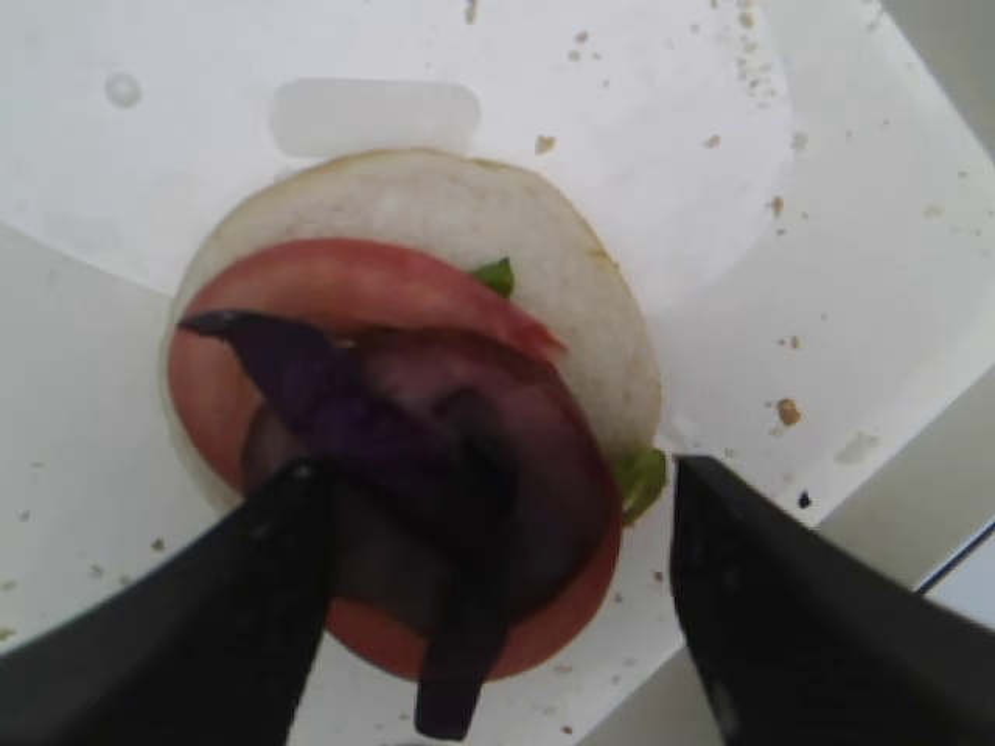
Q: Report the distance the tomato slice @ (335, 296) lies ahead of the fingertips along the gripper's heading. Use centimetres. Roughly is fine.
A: Estimated 2 centimetres.
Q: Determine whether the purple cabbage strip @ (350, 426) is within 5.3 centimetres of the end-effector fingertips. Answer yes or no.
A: yes
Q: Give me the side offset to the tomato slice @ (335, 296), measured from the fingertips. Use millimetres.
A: About 28 millimetres left, I think.
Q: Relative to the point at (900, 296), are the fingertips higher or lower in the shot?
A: In the shot, the fingertips appear lower than the point at (900, 296).
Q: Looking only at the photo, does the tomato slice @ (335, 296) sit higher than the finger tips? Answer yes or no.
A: Yes.
